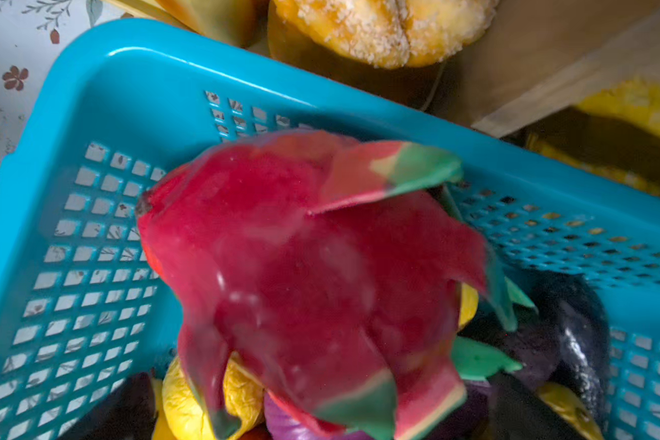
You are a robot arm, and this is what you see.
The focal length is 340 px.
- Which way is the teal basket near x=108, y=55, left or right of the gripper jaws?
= left
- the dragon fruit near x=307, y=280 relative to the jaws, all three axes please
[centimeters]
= 0.3 left, then 3.0 up, then 0.8 forward
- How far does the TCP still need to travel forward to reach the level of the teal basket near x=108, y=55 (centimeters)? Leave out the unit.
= 7.9
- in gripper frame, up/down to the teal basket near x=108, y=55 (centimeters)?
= 7.5 up
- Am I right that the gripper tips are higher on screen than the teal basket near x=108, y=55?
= no
